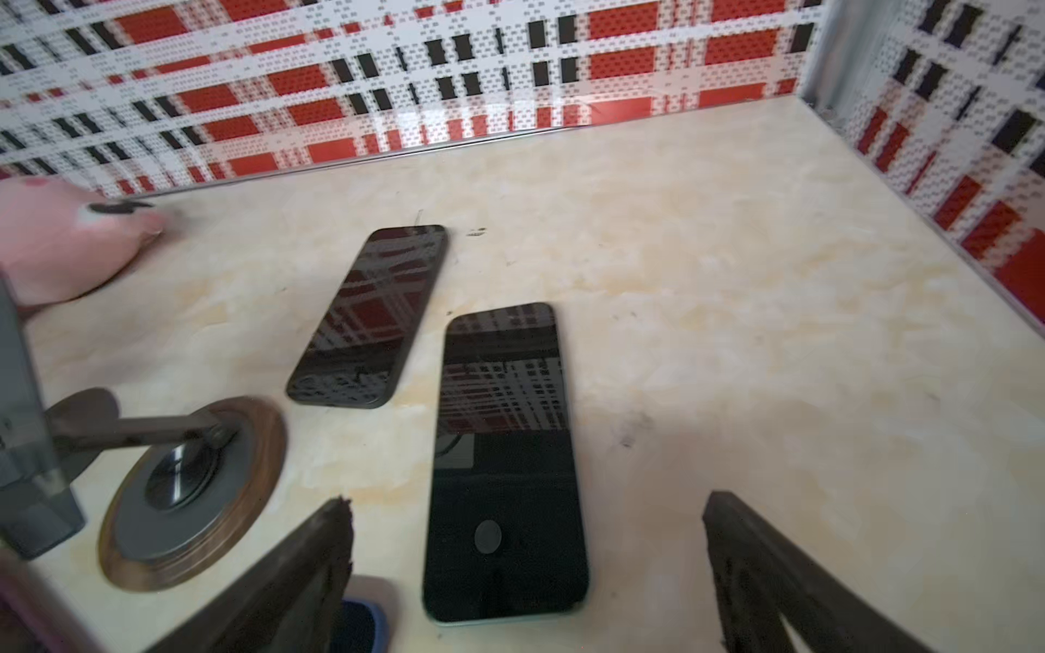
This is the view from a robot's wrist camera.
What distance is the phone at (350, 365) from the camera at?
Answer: 9.0 inches
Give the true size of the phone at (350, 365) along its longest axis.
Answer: 5.9 inches
